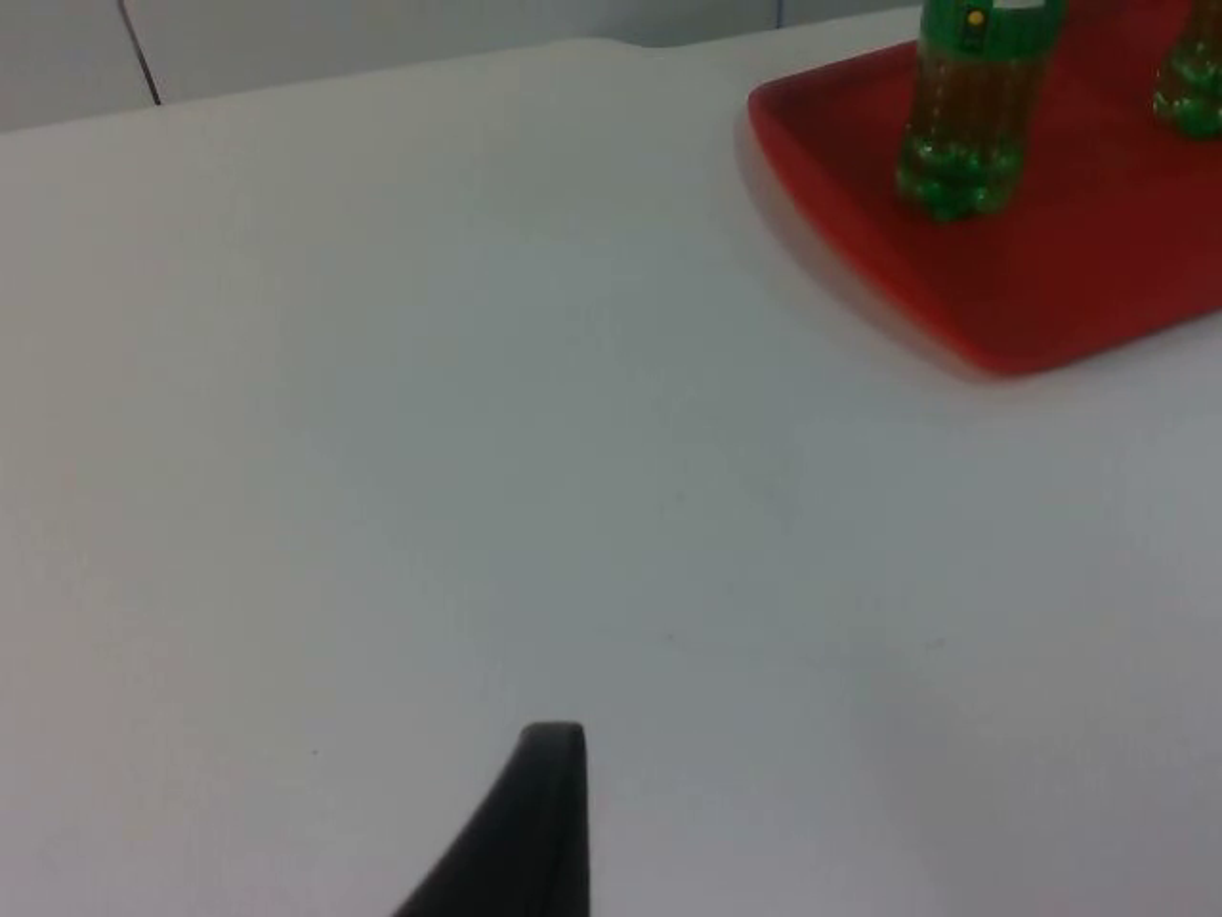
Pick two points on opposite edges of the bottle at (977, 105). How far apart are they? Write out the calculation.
True size ≈ 5.5 cm
Edges: (915, 95), (1030, 114)
Apparent size = √((1030 - 915)² + (114 - 95)²) = 117 px
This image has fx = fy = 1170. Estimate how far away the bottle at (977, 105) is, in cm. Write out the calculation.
Distance = focal length · true size / apparent size = 1170 · 5.5 / 117 = 55.0 cm
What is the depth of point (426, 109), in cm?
70.3
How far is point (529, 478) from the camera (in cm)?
51.2
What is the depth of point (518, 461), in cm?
51.9
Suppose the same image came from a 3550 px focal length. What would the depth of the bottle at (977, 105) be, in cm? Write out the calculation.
Distance = focal length · true size / apparent size = 3550 · 5.5 / 117 = 166.9 cm
